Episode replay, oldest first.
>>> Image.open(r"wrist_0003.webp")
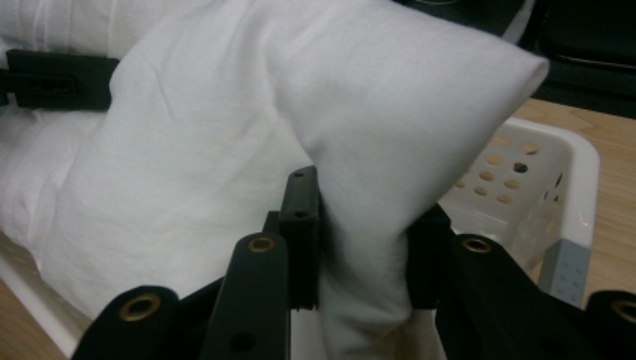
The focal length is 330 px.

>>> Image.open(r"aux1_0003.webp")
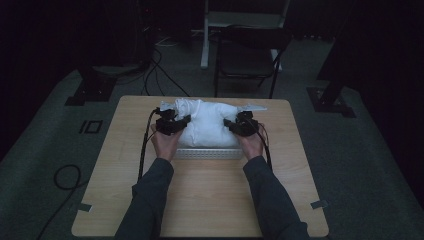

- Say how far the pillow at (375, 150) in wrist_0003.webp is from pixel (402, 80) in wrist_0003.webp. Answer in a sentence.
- My estimate is 16 mm.
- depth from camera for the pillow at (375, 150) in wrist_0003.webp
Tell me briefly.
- Approximately 76 mm.
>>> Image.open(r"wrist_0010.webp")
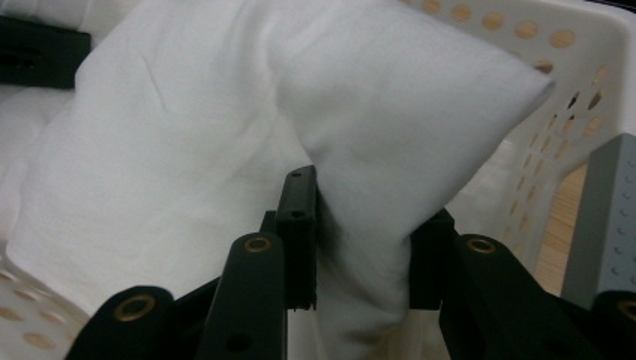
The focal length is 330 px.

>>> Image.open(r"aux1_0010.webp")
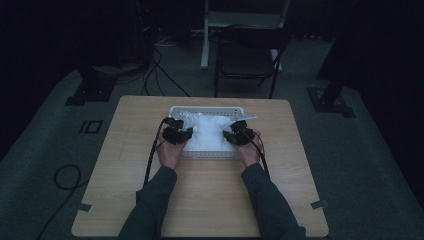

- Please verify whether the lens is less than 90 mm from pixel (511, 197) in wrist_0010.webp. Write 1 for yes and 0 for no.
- 0
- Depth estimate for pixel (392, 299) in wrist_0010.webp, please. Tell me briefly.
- Roughly 80 mm from the viewpoint.
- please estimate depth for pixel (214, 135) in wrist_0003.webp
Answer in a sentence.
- Its depth is about 118 mm.
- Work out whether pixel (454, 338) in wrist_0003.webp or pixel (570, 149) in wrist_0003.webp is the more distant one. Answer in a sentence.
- Pixel (570, 149) in wrist_0003.webp is further away.
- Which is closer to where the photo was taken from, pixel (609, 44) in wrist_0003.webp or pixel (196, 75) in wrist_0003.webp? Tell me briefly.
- Should be pixel (196, 75) in wrist_0003.webp.
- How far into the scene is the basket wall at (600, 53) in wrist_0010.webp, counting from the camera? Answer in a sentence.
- I'd estimate 135 mm.
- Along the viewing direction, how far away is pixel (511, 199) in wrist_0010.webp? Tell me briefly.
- Close to 171 mm.
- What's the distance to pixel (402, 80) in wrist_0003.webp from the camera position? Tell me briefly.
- Looks like 70 mm.
